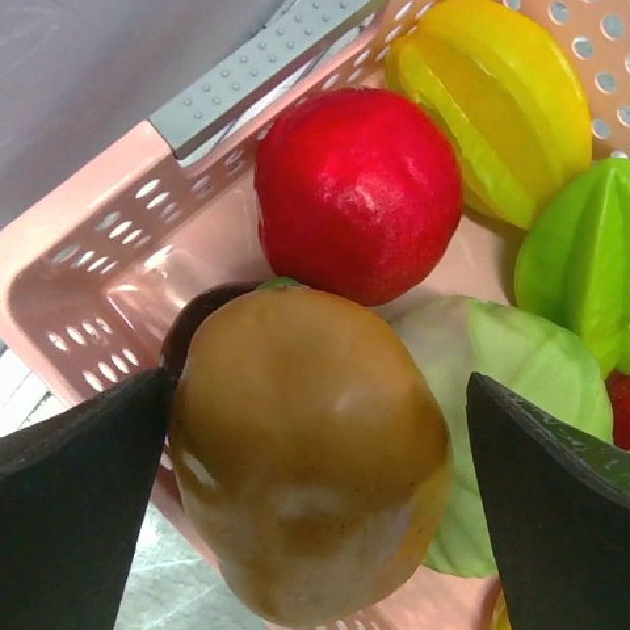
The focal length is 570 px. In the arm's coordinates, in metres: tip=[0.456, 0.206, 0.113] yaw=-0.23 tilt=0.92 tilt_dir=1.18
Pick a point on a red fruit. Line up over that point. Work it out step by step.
Red fruit: pixel (358, 176)
Spot straight below the gripper: (316, 385)
Error right in the image ≈ 0.015 m
Error up in the image ≈ 0.060 m
Image right, in the arm's axes = (cos(yaw), sin(yaw)) = (cos(-0.23), sin(-0.23)) = (0.974, -0.228)
Image up, in the arm's axes = (-sin(yaw), cos(yaw)) = (0.228, 0.974)
Move = error right × image right + error up × image up = 0.015 × (0.974, -0.228) + 0.060 × (0.228, 0.974) = (0.028, 0.055) m
Target = tip + move = (0.456, 0.206) + (0.028, 0.055) = (0.484, 0.261) m
Length of the move = √(0.028² + 0.055²) = 0.062 m
Already lined up (within 0.02 m)? 0.062 ≥ 0.02, so no
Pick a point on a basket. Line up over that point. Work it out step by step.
Basket: pixel (138, 235)
Spot straight below the gripper: (316, 385)
Error right in the image ≈ -0.053 m
Error up in the image ≈ 0.046 m
Image right, in the arm's axes = (cos(yaw), sin(yaw)) = (cos(-0.23), sin(-0.23)) = (0.974, -0.228)
Image up, in the arm's axes = (-sin(yaw), cos(yaw)) = (0.228, 0.974)
Move = error right × image right + error up × image up = -0.053 × (0.974, -0.228) + 0.046 × (0.228, 0.974) = (-0.041, 0.057) m
Target = tip + move = (0.456, 0.206) + (-0.041, 0.057) = (0.415, 0.263) m
Length of the move = √((-0.041)² + 0.057²) = 0.070 m
Already lined up (within 0.02 m)? 0.070 ≥ 0.02, so no
